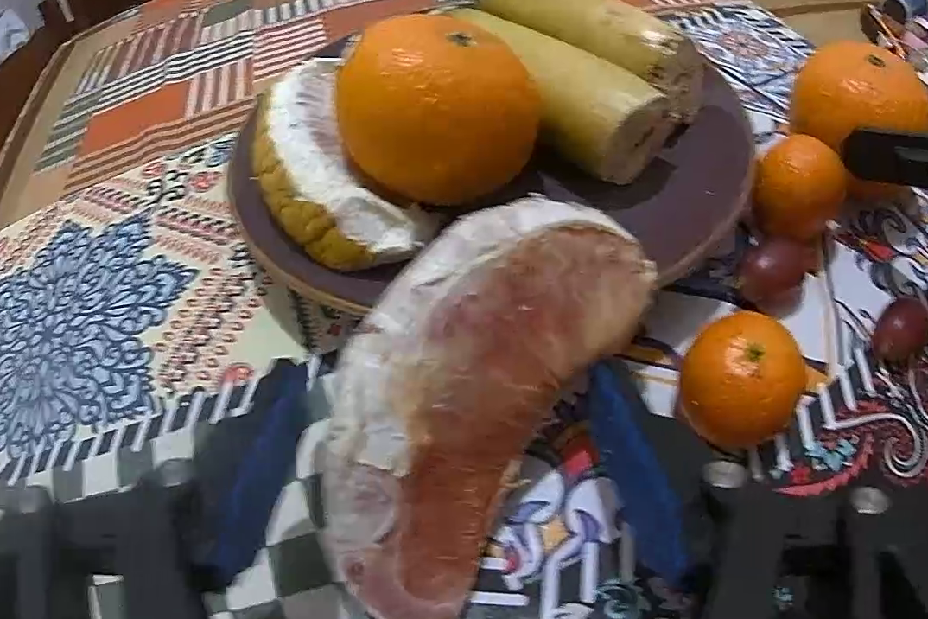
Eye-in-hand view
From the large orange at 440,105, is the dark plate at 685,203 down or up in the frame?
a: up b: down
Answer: b
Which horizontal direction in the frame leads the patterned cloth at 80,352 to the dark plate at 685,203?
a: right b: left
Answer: a
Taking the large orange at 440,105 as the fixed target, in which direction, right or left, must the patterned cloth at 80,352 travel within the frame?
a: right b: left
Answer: a
